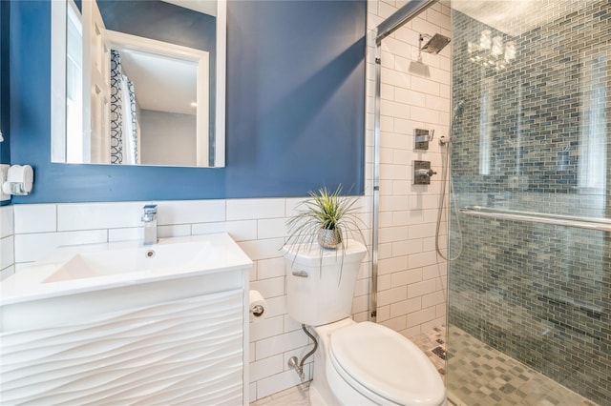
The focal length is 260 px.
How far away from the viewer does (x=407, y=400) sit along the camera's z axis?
2.58 ft

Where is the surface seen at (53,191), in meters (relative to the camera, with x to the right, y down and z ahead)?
(-0.93, -0.04, 0.95)

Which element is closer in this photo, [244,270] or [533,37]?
[244,270]

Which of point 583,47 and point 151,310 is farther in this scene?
point 583,47

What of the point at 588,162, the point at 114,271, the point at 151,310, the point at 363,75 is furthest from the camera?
the point at 363,75

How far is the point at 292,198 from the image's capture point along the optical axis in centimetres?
136

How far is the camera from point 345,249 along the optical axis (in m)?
1.23

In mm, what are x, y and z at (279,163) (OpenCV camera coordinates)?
(-134, -203, 1320)

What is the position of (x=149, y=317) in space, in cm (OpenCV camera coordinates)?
(-43, 32, 72)

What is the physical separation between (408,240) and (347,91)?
3.53ft

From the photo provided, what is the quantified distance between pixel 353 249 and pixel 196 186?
787mm

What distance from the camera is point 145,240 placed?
1.00 m

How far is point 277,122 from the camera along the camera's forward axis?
1307mm

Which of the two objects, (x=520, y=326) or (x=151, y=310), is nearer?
(x=151, y=310)

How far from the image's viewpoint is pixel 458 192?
62.1 inches

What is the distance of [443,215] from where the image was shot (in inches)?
77.4

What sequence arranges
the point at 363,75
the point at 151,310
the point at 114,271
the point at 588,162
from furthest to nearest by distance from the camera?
1. the point at 363,75
2. the point at 588,162
3. the point at 114,271
4. the point at 151,310

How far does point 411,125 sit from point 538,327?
1344 mm

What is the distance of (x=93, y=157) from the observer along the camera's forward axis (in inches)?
38.4

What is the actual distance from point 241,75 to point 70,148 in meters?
0.74

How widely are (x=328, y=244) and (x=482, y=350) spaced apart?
1098 millimetres

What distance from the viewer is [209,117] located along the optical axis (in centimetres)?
116

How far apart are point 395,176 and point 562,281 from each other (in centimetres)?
98
